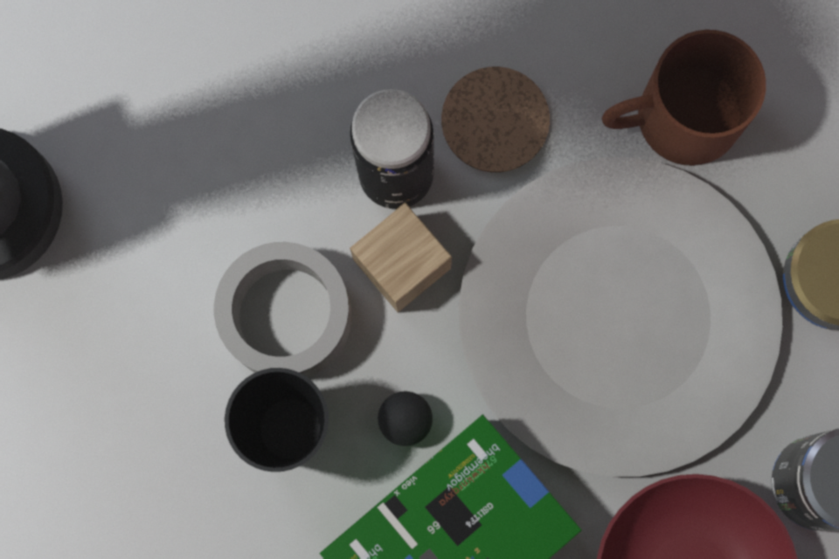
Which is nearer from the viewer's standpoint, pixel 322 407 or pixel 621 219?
pixel 322 407

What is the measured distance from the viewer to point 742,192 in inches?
47.44

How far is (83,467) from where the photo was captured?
117.4 centimetres

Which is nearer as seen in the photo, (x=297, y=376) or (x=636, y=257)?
(x=297, y=376)

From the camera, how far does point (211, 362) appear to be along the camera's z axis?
1187mm

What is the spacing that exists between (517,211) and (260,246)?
0.206 metres

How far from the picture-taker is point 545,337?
3.882 ft

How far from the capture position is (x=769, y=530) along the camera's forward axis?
3.713 ft

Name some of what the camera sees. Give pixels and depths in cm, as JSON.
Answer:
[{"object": "ball", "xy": [405, 418], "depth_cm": 113.5}]

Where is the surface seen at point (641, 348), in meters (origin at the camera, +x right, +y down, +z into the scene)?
(0.176, 0.055, 1.181)

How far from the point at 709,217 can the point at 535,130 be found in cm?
15.6

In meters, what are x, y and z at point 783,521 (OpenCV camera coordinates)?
(0.284, 0.189, 1.162)

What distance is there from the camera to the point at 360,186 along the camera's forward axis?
120.9 cm

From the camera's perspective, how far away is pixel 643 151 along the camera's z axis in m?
1.211

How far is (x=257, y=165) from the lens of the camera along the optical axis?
1.213 meters

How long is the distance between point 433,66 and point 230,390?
0.312 meters

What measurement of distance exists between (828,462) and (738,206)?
0.240m

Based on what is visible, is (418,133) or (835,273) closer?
(418,133)
